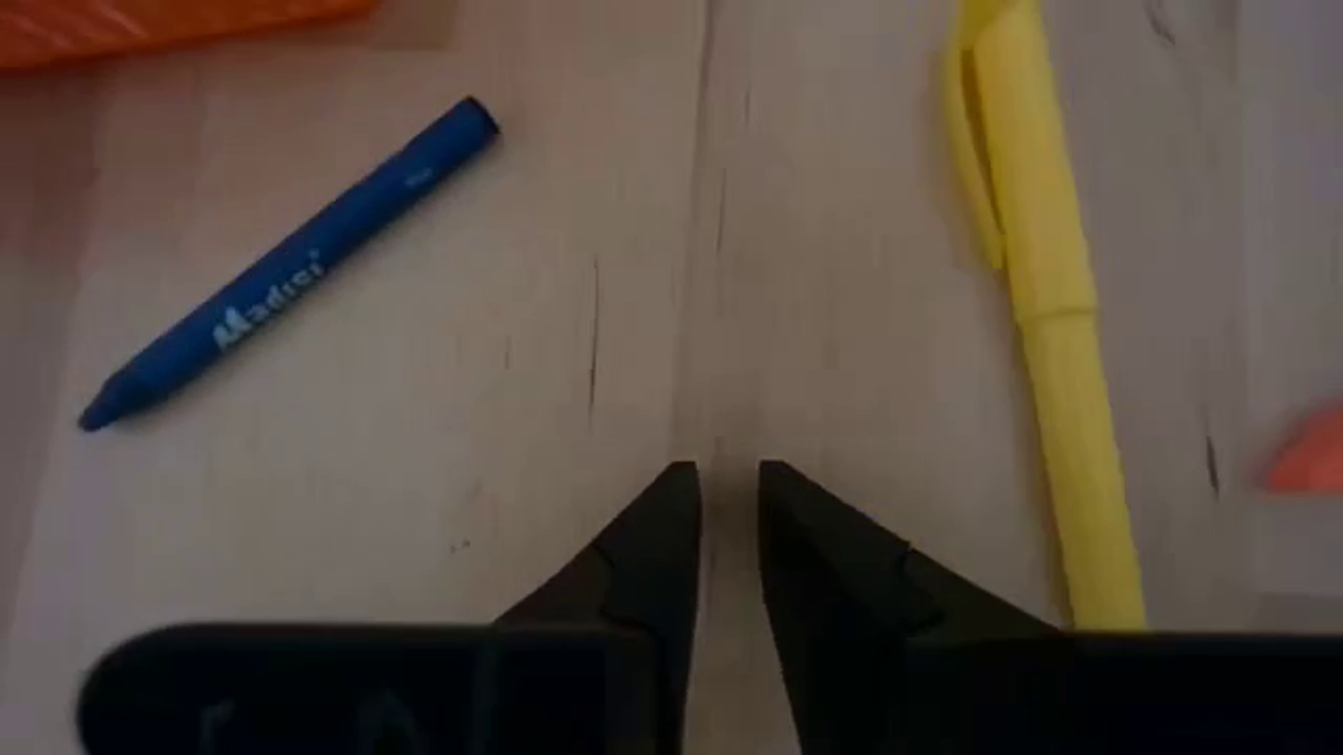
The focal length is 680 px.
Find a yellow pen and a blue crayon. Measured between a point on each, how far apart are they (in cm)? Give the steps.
Yellow pen: at (1050, 294), depth ≈ 9.6 cm
Blue crayon: at (294, 265), depth ≈ 10.9 cm
Offset in the image plane ≈ 11.5 cm
Depth offset = 10.9 - 9.6 = 1.3 cm
Total distance = sqrt(offset in the image plane^2 + depth offset^2) = sqrt(11.5^2 + 1.3^2) = 11.6 cm
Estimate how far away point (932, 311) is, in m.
0.102
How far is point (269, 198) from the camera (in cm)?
11.6
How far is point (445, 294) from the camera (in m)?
0.112
